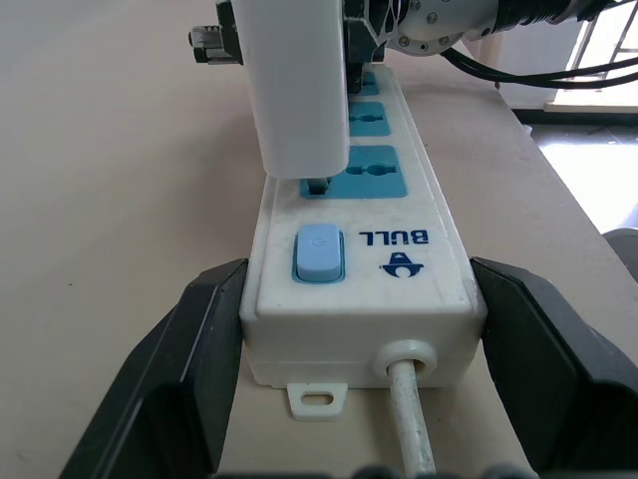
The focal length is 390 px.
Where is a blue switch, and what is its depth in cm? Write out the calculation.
Pixel: (319, 250)
Edges: (294, 253), (343, 253)
Size in pixels = 343 - 294 = 49 px
Real size ≈ 1.2 cm
Distance from the camera = focal length · real size / size in pixels = 390 · 1.2 / 49 = 9.6 cm
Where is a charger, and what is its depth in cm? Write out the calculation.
Pixel: (298, 90)
Edges: (248, 91), (346, 84)
Size in pixels = √((346 - 248)² + (91 - 84)²) = 98 px
Real size ≈ 2.3 cm
Distance from the camera = focal length · real size / size in pixels = 390 · 2.3 / 98 = 9.2 cm
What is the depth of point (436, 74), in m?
0.30
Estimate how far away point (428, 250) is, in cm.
10.2
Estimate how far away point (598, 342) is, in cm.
6.4
